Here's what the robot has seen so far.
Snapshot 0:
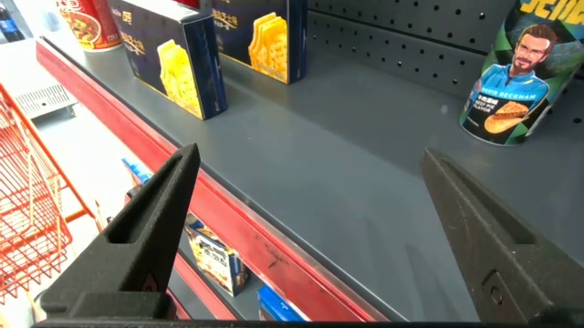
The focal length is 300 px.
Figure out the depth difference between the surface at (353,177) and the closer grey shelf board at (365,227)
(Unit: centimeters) 4.0 centimetres
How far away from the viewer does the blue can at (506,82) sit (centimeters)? 28.3 centimetres
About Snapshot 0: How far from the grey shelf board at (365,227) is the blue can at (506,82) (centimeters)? 20.0 centimetres
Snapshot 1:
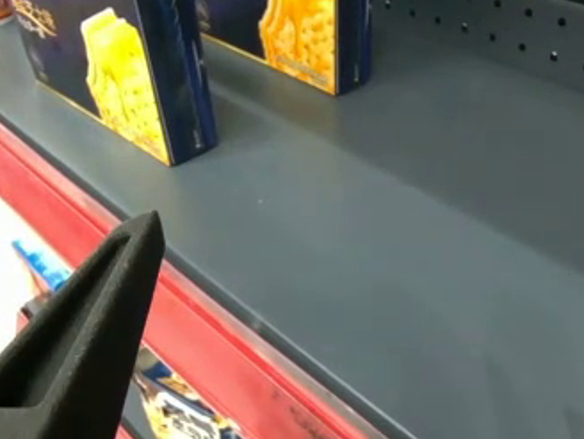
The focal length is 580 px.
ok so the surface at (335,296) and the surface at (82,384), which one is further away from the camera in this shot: the surface at (335,296)
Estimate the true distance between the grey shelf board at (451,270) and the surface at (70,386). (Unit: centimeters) 22.1 centimetres
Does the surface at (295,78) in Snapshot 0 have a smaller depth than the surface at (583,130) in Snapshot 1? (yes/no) no
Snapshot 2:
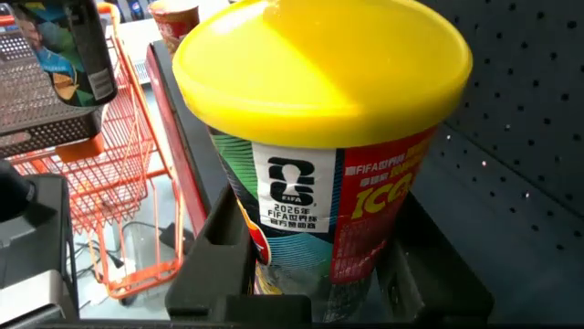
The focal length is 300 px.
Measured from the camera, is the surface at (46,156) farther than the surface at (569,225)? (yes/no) yes
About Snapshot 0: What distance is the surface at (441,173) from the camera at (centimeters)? 11.0 centimetres
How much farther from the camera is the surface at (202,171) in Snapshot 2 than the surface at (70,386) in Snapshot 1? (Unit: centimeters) 32.1 centimetres
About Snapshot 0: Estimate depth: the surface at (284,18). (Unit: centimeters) 37.4 centimetres
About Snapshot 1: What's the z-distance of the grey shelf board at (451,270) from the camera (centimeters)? 27.8 centimetres
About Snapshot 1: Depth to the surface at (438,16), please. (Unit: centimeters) 50.7 centimetres
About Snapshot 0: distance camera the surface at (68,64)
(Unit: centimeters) 46.3 centimetres
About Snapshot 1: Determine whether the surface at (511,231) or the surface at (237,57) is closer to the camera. the surface at (511,231)
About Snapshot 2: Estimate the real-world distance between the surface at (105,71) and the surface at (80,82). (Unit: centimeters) 2.7 centimetres
